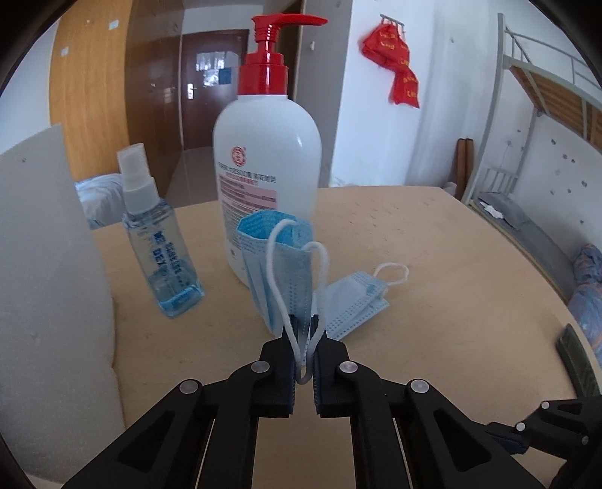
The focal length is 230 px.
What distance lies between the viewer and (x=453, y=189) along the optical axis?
180.2 centimetres

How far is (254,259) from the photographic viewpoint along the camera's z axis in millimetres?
99

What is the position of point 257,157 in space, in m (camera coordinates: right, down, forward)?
(-0.023, -0.054, 0.110)

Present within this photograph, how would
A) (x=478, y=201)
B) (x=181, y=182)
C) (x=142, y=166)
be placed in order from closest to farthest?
(x=142, y=166) → (x=478, y=201) → (x=181, y=182)

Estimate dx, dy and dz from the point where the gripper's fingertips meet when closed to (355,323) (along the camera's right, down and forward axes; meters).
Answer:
(0.038, 0.009, 0.028)

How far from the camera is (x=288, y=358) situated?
0.083 m

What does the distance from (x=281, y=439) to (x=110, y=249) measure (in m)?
0.273

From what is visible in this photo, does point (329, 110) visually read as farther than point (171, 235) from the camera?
Yes

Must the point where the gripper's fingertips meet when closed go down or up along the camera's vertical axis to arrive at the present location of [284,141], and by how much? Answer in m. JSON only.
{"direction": "up", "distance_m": 0.095}

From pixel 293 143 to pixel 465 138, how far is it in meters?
2.521

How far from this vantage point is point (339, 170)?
1.484 metres

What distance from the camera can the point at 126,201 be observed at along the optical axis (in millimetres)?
107

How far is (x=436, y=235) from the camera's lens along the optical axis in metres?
0.286

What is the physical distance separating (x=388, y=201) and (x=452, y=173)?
7.333 ft

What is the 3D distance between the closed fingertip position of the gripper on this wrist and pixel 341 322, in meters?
0.040

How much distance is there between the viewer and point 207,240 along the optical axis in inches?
9.30

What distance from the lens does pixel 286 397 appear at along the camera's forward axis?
0.064 meters

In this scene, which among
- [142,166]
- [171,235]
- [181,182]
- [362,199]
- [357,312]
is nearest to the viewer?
[142,166]

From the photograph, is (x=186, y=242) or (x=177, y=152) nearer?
(x=186, y=242)

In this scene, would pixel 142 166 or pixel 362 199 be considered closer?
pixel 142 166

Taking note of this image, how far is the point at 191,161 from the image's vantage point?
2.647 metres

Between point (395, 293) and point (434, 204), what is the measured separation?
268 millimetres

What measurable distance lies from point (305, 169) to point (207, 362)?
0.137 metres

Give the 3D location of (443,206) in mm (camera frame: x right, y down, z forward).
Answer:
(266, -104, 370)

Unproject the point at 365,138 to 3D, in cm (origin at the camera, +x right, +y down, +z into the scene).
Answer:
(43.0, -83.4, 137.3)

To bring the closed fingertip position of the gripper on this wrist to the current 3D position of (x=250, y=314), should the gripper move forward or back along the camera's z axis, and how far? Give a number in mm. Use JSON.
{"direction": "forward", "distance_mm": 43}

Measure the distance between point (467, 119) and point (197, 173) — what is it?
2.916m
